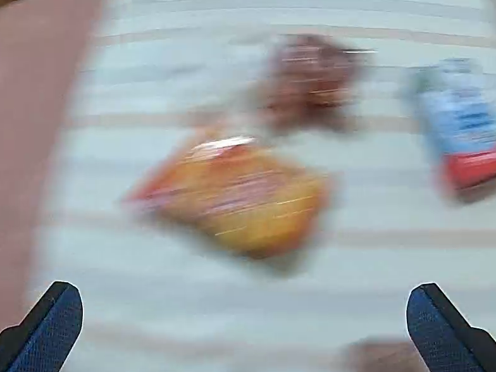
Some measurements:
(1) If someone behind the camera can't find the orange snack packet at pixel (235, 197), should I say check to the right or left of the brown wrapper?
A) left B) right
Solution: A
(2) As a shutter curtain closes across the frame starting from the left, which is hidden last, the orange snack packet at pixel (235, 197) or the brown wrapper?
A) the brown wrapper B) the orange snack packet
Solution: A
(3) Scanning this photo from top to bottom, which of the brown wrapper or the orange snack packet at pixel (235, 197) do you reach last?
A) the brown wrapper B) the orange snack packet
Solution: B
